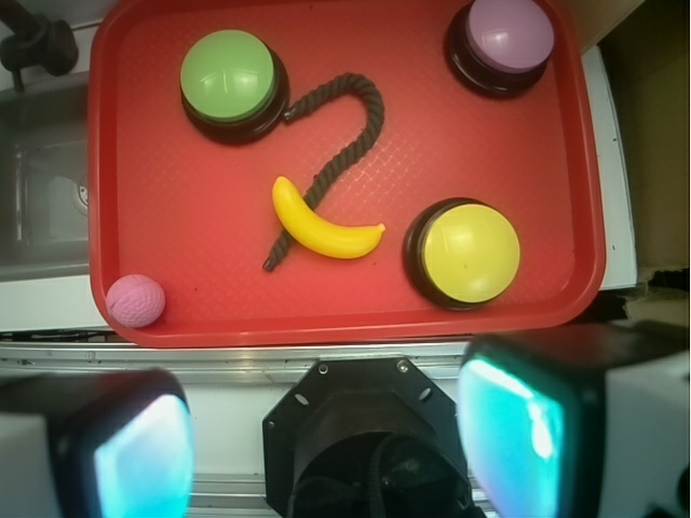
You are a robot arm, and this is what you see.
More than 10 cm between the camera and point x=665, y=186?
Yes

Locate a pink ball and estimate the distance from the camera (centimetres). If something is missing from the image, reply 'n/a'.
x=135, y=301, 24.8 cm

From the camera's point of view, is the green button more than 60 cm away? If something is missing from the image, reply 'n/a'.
No

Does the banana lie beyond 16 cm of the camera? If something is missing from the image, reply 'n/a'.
Yes

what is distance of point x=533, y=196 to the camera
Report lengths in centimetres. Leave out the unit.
28.4

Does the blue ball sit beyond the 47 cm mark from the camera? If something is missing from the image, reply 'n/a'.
n/a

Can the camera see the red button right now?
No

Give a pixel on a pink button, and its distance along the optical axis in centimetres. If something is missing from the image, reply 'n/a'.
x=506, y=38, 25.8 cm

